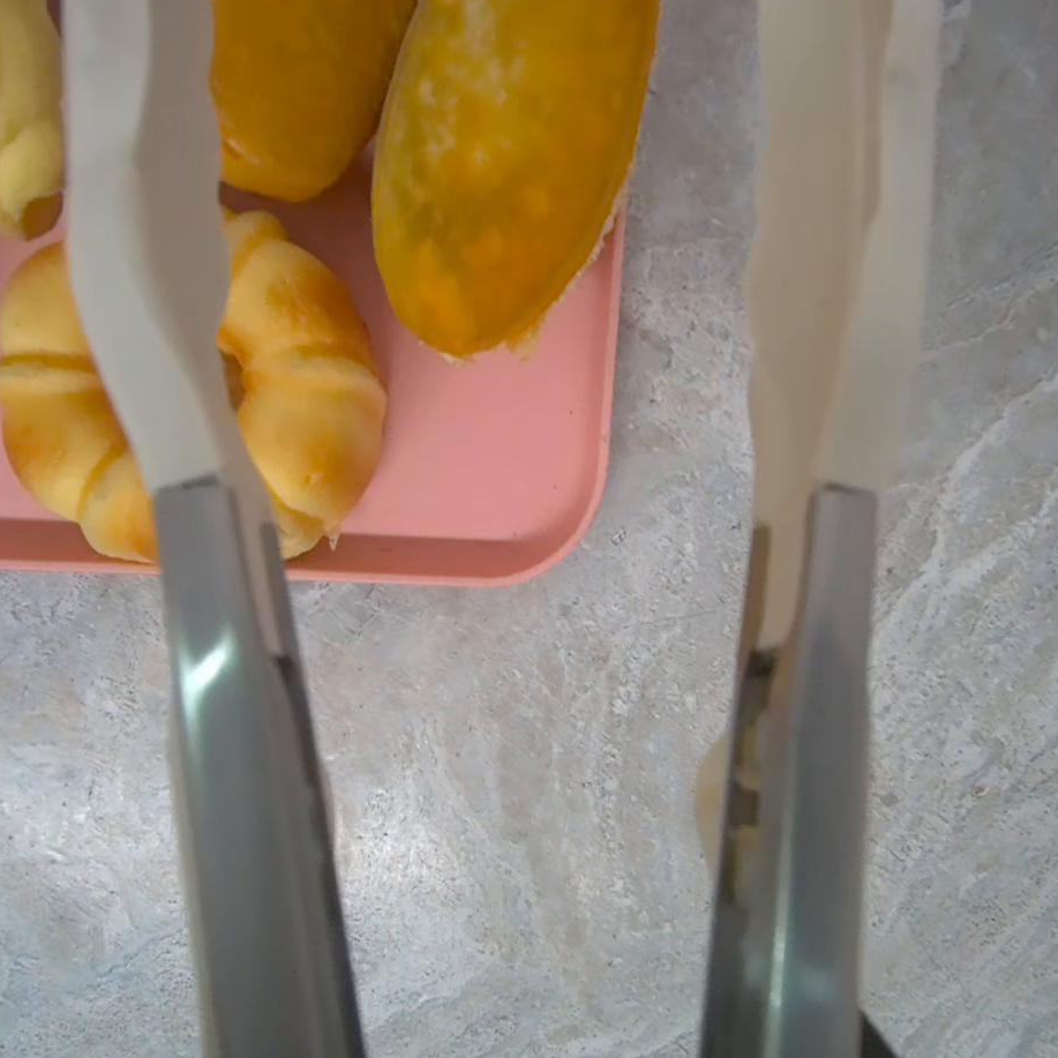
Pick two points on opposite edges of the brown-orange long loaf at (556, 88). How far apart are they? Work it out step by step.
Real size ≈ 5.7 cm
Edges: (400, 50), (643, 109)
Apparent size = √((643 − 400)² + (109 − 50)²) = 250 px
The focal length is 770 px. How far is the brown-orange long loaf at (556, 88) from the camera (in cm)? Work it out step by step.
Distance from the camera = focal length × real size ÷ apparent size = 770 × 5.7 ÷ 250 = 17.6 cm
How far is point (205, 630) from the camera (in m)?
0.066
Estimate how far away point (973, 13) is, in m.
0.233
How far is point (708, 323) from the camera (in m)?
0.238
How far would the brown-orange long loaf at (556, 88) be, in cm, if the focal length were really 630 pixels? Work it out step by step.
Distance from the camera = focal length × real size ÷ apparent size = 630 × 5.7 ÷ 250 = 14.4 cm
